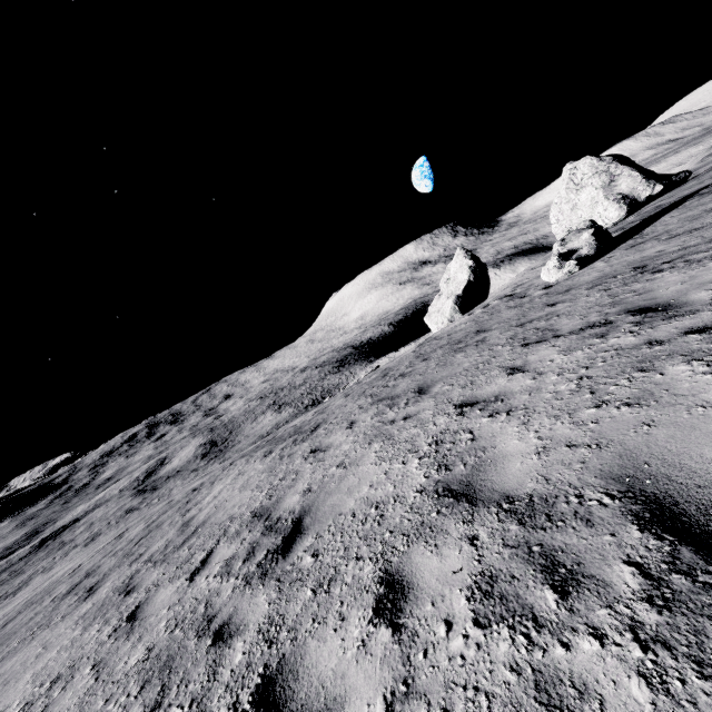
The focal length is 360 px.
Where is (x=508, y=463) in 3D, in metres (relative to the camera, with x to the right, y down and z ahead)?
(1.48, 1.04, 3.44)

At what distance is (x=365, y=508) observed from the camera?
4.25m

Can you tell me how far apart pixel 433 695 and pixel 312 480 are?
15.4ft

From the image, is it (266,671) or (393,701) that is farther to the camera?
(266,671)

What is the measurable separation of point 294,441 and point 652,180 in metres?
29.1

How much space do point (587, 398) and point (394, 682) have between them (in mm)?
3099

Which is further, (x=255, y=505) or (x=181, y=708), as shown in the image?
(x=255, y=505)

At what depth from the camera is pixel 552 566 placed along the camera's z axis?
2178mm

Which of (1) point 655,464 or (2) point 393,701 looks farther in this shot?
(1) point 655,464

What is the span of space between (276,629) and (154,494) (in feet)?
248

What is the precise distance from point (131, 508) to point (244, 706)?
75476mm

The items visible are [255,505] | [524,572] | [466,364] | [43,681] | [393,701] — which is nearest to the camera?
[393,701]

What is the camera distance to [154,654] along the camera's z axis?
3.86m

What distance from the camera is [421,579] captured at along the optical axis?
8.85 ft

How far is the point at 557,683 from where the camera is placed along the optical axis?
162 cm

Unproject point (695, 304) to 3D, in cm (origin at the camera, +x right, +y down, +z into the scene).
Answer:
(417, -63, 437)

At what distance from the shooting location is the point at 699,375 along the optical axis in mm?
3070

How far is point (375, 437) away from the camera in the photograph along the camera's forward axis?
653 cm

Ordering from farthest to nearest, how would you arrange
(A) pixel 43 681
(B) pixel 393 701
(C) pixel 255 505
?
(C) pixel 255 505 > (A) pixel 43 681 > (B) pixel 393 701

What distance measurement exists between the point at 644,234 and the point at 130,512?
74474 millimetres

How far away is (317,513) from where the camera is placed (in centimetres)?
493

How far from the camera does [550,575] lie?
7.00 ft

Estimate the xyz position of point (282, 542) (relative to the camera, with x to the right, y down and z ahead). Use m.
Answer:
(-0.98, 2.47, 4.71)
